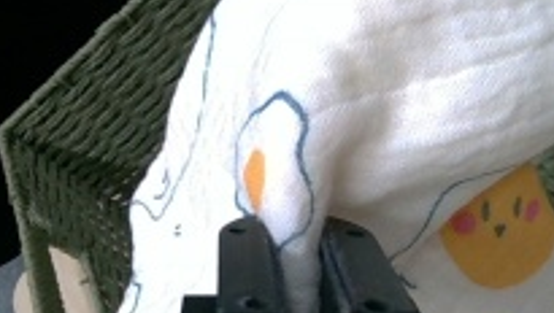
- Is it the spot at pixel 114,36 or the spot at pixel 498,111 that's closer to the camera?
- the spot at pixel 498,111
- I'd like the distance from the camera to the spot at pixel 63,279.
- 15.5 inches
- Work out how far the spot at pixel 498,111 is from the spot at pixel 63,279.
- 14.3 inches
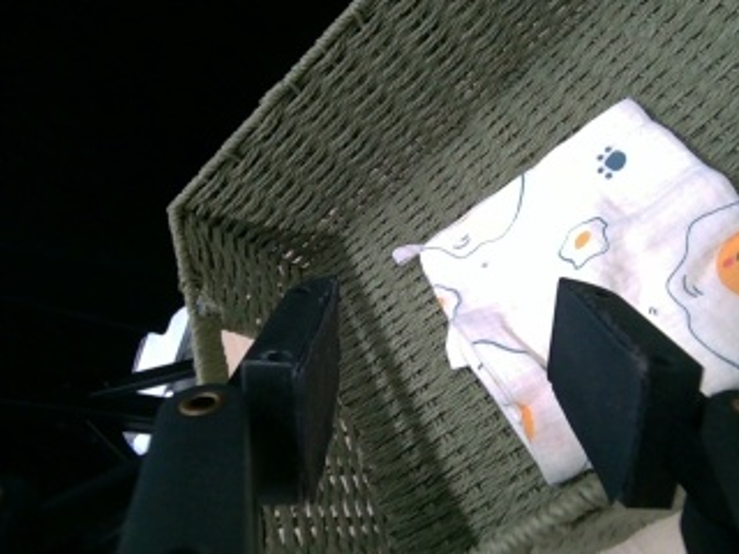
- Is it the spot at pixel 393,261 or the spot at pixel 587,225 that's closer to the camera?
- the spot at pixel 587,225
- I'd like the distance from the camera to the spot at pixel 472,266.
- 11.2 inches
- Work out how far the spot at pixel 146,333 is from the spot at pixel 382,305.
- 49.1 inches
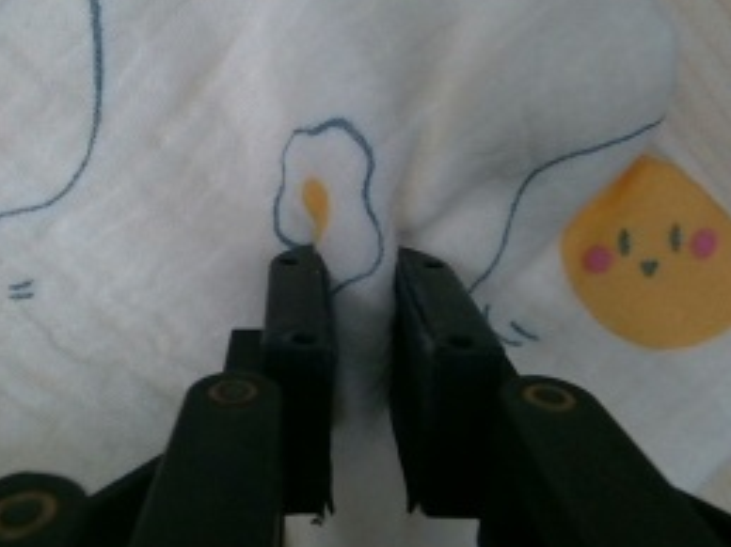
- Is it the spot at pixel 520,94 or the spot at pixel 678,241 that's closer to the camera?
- the spot at pixel 520,94
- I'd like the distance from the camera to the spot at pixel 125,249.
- 3.5 inches
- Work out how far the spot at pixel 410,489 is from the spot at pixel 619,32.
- 2.8 inches
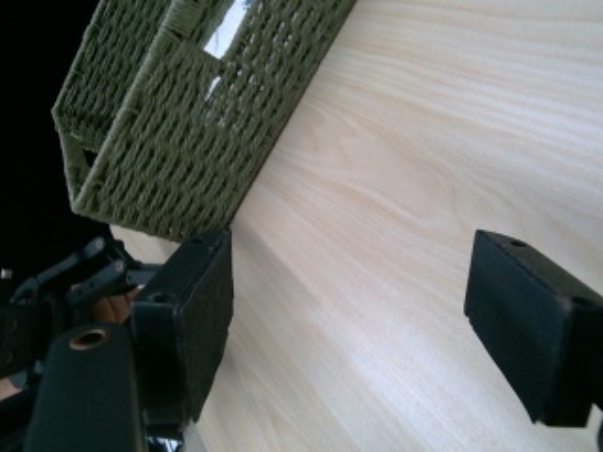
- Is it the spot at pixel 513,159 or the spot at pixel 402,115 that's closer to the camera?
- the spot at pixel 513,159
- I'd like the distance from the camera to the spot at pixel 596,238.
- 6.6 inches
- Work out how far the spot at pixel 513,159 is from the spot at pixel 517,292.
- 5.8 inches
